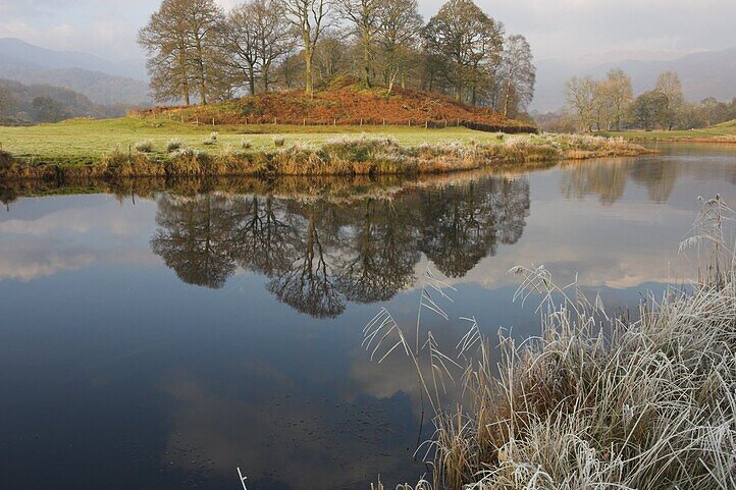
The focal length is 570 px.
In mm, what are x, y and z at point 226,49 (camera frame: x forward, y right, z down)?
(47311, -11260, -15631)

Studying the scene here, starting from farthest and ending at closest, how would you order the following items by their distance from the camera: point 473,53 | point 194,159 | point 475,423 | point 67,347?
point 473,53 → point 194,159 → point 67,347 → point 475,423

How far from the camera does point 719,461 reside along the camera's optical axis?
7.67 ft

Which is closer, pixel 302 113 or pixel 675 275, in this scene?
pixel 675 275

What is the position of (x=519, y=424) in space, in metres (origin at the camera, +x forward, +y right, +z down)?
(3.97, 1.09, 1.29)

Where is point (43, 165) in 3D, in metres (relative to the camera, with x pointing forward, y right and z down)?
(19.58, -10.77, -2.61)

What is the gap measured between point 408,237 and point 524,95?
58.8m

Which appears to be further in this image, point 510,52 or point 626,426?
point 510,52

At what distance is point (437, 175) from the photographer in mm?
23421

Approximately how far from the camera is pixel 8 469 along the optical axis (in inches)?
156

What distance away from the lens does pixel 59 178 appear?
764 inches

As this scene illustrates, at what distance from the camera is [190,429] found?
4464mm

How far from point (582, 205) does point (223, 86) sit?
37.9 meters

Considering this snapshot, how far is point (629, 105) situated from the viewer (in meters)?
74.7

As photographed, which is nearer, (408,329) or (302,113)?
(408,329)

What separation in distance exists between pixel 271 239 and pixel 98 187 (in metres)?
9.60

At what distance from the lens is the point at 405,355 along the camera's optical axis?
19.1 feet

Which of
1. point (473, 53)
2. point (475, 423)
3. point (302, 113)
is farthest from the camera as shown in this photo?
point (473, 53)

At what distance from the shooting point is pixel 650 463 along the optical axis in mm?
2570

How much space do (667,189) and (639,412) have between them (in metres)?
17.7

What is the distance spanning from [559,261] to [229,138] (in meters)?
25.9

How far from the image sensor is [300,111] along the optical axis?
46501mm

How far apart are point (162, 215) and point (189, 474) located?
10.9 meters
